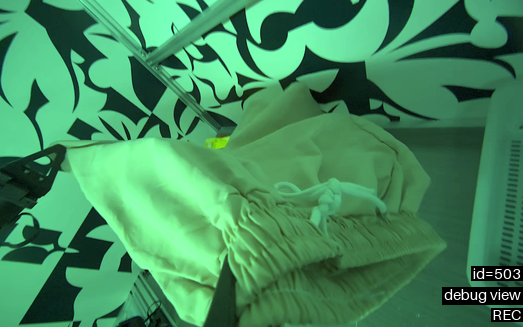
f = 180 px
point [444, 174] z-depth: 381 mm
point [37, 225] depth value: 564 mm
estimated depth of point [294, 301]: 68 mm
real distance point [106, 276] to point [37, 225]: 293 mm
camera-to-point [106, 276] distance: 714 mm
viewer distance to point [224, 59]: 580 mm
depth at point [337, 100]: 536 mm
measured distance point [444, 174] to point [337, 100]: 291 mm
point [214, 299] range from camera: 67 mm
